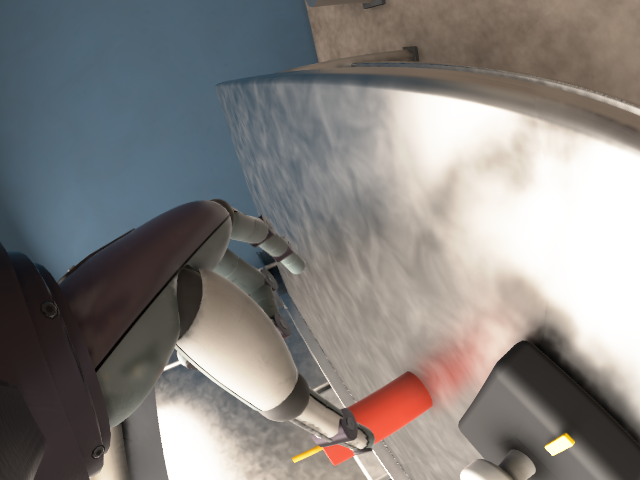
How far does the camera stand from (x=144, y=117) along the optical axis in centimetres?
156.1

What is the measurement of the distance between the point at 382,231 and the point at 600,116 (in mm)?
201

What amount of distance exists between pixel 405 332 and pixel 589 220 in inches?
9.66

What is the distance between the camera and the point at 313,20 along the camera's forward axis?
1650 millimetres

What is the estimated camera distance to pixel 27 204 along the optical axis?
134.7cm

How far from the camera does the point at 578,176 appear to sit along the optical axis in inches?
3.07

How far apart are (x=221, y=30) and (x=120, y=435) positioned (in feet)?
9.781

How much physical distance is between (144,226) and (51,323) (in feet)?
0.173

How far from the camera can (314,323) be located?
3.422 ft

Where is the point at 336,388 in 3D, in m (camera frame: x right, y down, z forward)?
(0.065, 0.586, 1.050)

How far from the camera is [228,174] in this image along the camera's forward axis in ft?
6.663

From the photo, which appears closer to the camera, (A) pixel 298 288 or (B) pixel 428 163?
(B) pixel 428 163

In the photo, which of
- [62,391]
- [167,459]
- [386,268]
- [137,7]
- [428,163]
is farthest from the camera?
[167,459]

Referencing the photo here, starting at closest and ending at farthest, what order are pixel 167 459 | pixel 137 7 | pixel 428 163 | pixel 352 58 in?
pixel 428 163 < pixel 352 58 < pixel 137 7 < pixel 167 459

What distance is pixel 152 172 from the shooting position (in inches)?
69.31

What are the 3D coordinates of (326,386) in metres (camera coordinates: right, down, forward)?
(0.035, 0.797, 1.454)

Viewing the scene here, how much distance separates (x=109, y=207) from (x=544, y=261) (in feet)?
7.498

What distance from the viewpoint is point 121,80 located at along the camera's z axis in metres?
1.365

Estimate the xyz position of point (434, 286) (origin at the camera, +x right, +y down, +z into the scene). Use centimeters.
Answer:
(8.8, 3.6, 21.1)

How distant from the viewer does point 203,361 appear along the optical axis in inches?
3.03

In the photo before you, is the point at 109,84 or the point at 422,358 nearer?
the point at 422,358

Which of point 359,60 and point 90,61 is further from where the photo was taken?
point 90,61

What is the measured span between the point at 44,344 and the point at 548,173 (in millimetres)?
158
